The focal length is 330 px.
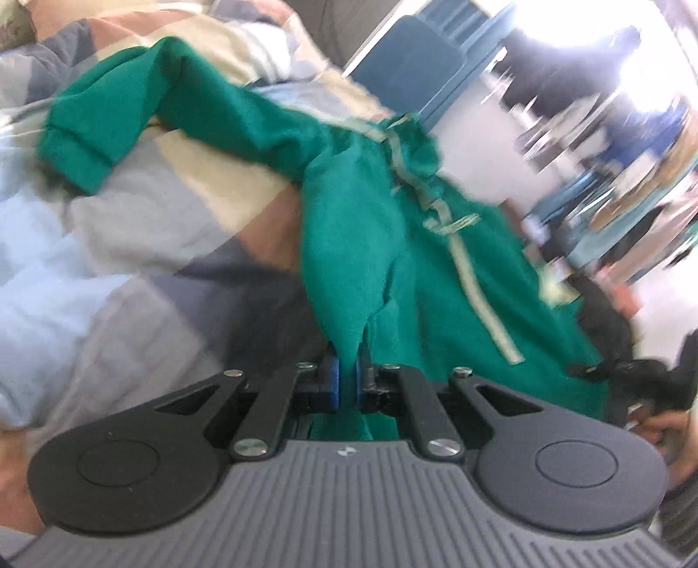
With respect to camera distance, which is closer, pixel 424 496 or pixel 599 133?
pixel 424 496

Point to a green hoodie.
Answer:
[361, 227]

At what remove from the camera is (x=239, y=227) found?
354mm

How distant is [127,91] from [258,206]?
218mm

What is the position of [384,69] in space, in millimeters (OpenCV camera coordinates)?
(153, -940, 1236)

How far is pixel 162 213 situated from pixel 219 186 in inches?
3.80

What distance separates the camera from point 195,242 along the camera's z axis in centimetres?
29.9

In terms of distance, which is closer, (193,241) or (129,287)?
(129,287)

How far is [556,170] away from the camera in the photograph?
2229 millimetres

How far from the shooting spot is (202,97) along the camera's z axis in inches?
12.20

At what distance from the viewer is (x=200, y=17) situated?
34.4cm

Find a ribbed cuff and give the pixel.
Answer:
(76, 153)

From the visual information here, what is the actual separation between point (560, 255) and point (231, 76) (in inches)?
90.58

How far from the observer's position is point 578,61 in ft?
3.137

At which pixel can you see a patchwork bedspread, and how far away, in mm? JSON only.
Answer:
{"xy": [109, 244], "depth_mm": 221}

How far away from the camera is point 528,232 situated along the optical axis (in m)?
2.145

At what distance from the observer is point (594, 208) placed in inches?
61.25

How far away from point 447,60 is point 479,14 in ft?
3.229

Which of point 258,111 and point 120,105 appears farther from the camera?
point 258,111

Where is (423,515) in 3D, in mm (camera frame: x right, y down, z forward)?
(12, 39, 44)
